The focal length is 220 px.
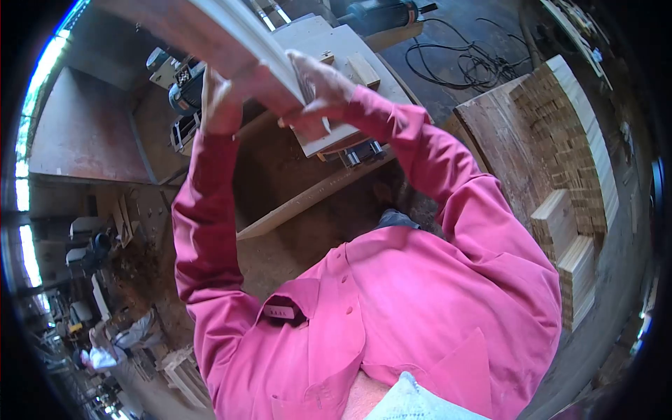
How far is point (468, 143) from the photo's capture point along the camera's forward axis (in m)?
0.798

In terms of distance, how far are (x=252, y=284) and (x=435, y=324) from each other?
1755mm

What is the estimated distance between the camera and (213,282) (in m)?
0.285

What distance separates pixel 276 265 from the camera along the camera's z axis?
5.331ft

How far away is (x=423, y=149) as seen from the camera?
1.025ft

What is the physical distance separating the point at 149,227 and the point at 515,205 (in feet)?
9.976

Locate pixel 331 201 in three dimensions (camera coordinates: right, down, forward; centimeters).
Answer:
(-3.8, -6.8, 150.3)

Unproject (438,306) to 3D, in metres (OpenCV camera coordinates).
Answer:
(0.111, 0.104, 0.202)

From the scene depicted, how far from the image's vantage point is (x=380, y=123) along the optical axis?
0.315 m

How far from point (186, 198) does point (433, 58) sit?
6.762 ft

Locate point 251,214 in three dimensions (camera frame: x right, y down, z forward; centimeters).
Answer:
(-68.3, 2.2, 162.9)

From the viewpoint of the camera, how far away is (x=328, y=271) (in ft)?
1.333

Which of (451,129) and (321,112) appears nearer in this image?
(321,112)

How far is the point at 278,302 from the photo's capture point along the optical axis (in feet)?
1.002

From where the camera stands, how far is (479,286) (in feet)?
0.615

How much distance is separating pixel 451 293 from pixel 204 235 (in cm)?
32.9

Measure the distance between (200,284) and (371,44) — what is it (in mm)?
1367

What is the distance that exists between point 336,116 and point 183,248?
0.314m

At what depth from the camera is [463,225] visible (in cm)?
26.9
